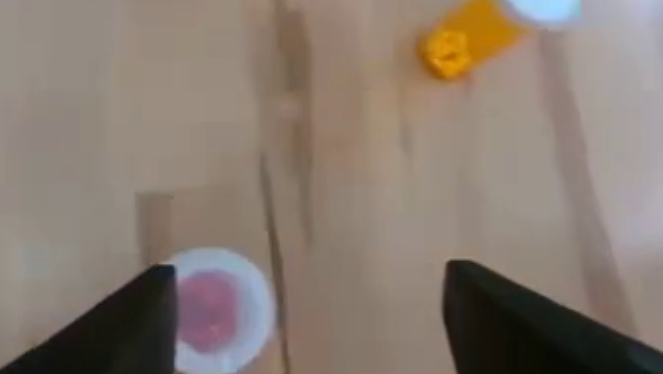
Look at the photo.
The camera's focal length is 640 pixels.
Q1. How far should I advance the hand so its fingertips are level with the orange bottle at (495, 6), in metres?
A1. 0.103

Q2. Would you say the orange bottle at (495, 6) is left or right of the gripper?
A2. right

